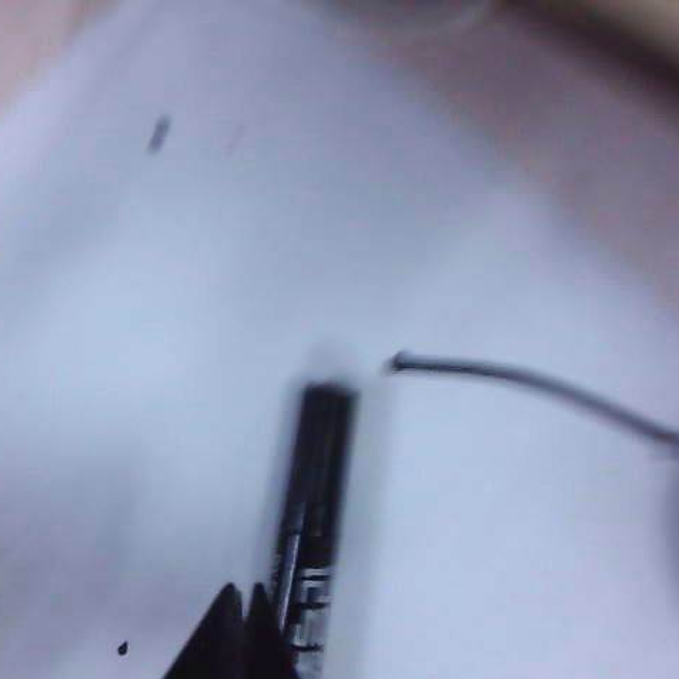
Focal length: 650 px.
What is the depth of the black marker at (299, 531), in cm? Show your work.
True size ≈ 1.6 cm
Edge pixels: (279, 529), (337, 536)
Apparent size = √((337 − 279)² + (536 − 529)²) = 58 px
Depth = focal length × true size / apparent size = 650 × 1.6 / 58 = 17.9 cm
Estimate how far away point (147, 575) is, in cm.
18.4
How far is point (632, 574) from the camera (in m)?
0.179
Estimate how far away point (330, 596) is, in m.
0.181
